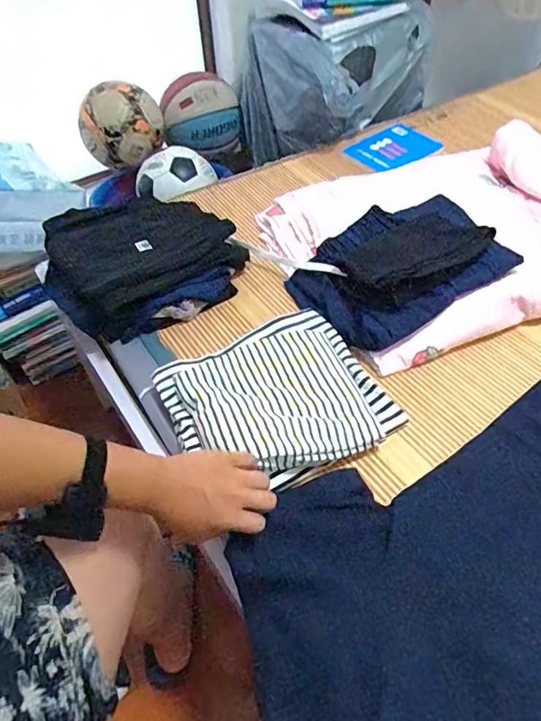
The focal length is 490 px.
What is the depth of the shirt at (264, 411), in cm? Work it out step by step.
Edges: (180, 448), (366, 371)
True span ≈ 26.4 cm
Span in the image = sqrt((366 - 180)^2 + (448 - 371)^2) = 201 px
Depth = focal length * true span / span in the image = 490 * 26.4 / 201 = 64.4 cm
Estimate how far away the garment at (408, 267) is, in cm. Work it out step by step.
Edges: (352, 297), (486, 227)
True span ≈ 22.8 cm
Span in the image = sqrt((486 - 352)^2 + (297 - 227)^2) = 151 px
Depth = focal length * true span / span in the image = 490 * 22.8 / 151 = 74.0 cm
